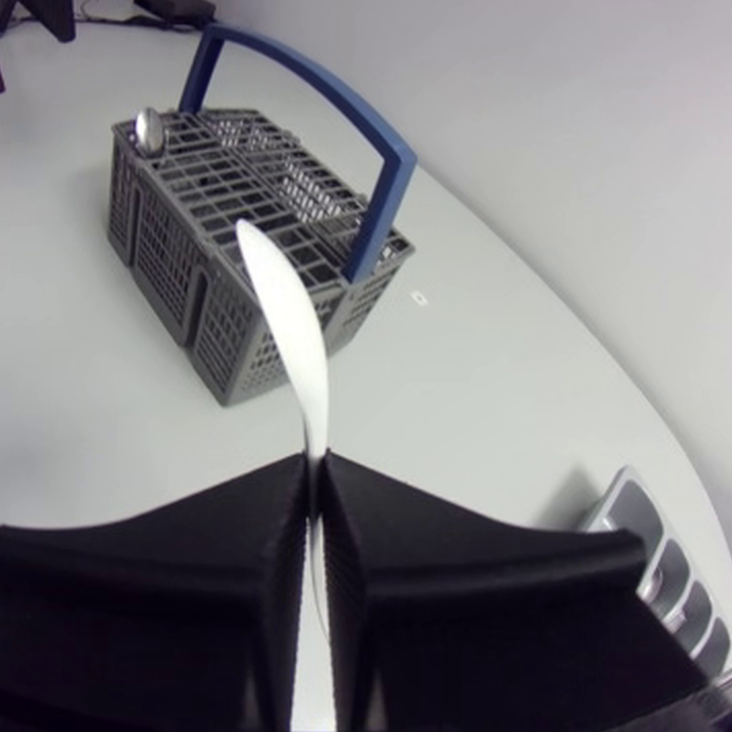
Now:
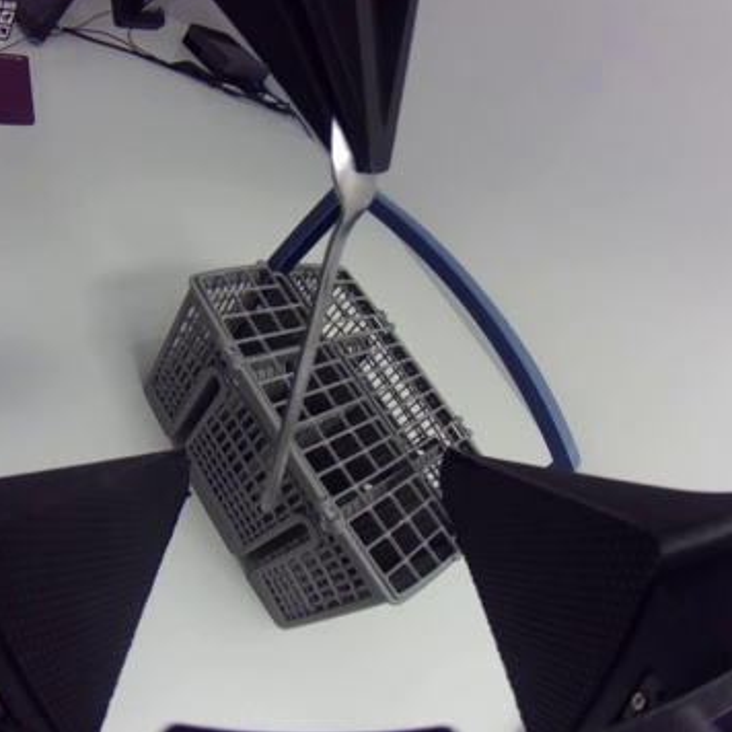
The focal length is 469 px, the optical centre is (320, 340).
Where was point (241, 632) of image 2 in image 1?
[186, 409]
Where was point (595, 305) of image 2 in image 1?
[543, 125]
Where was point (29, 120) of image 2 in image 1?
[2, 89]
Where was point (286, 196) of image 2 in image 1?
[237, 95]
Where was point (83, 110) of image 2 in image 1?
[46, 71]
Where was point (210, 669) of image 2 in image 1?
[156, 442]
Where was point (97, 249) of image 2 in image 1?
[66, 158]
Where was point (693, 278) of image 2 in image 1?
[631, 78]
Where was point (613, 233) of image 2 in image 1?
[542, 55]
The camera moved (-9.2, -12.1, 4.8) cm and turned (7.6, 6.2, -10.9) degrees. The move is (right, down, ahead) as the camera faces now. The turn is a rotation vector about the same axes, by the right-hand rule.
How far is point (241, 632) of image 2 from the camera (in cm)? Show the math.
In image 1: (186, 409)
Lens distortion: too large to triangulate
Depth ≈ 26.1 cm
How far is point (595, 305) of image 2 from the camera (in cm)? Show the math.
In image 1: (543, 125)
Lens distortion: too large to triangulate
Depth ≈ 59.3 cm
